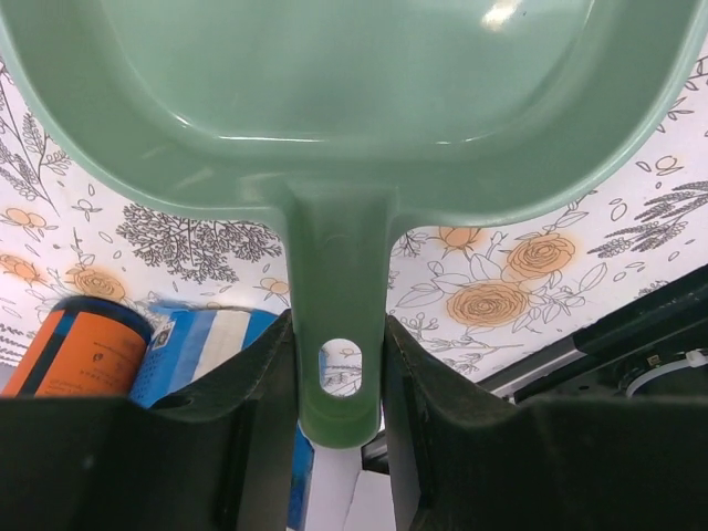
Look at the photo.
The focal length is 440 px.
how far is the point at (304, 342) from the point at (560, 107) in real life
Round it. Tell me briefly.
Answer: Between the point at (560, 107) and the point at (304, 342), the distance is 0.09 m.
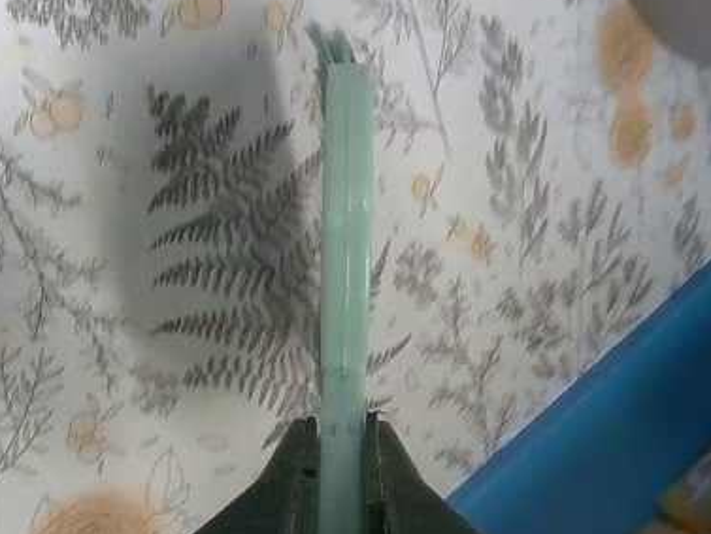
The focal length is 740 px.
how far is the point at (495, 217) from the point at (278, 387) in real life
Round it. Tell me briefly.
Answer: Between the point at (278, 387) and the point at (495, 217), the distance is 0.12 m.
